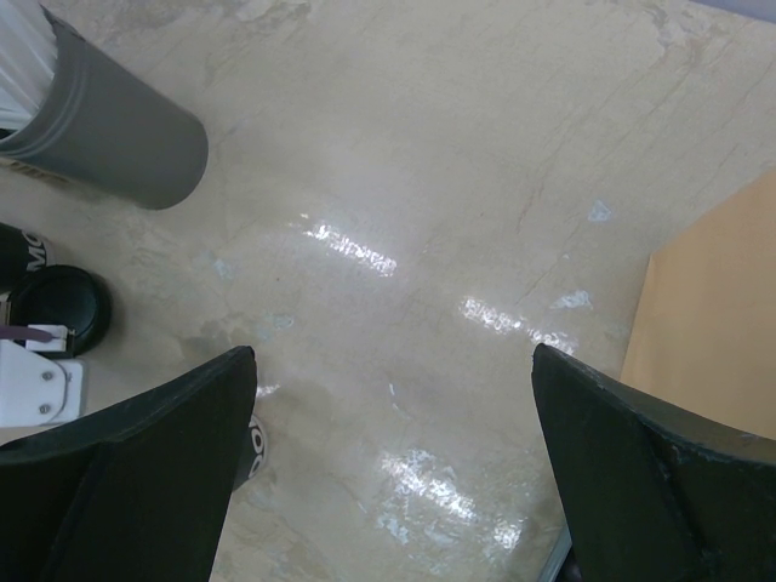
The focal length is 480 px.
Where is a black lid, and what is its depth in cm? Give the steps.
Location: (61, 294)
Edge pixels: (19, 284), (108, 326)
Apparent size = sqrt((108 - 19)**2 + (326 - 284)**2) = 98 px
Physical size ~ 9.6 cm
Depth = focal length * physical size / apparent size = 480 * 9.6 / 98 = 47.0 cm
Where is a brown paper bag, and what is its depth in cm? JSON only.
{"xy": [701, 351], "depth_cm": 21.8}
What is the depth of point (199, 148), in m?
0.444
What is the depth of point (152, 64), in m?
0.481
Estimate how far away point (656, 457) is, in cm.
7.8
